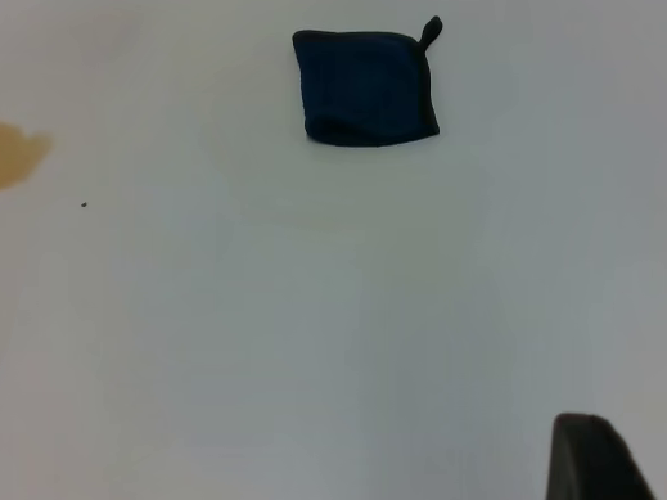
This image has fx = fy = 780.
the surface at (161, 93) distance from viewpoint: 65 centimeters.
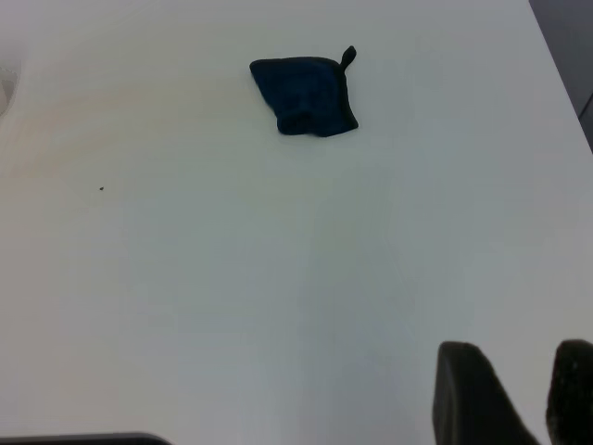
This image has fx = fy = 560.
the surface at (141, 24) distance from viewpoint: 72 centimeters.
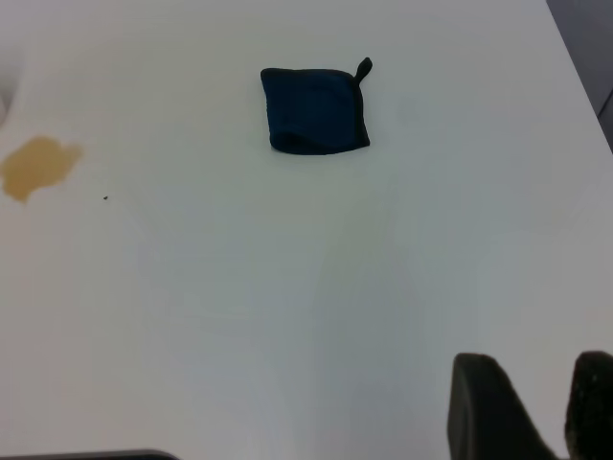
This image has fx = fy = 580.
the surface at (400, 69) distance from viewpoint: 68 centimeters.
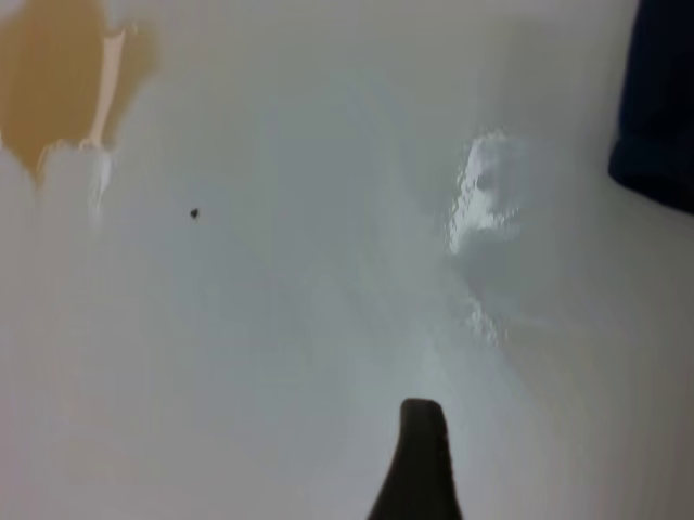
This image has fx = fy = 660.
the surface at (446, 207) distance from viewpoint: 28 centimeters.
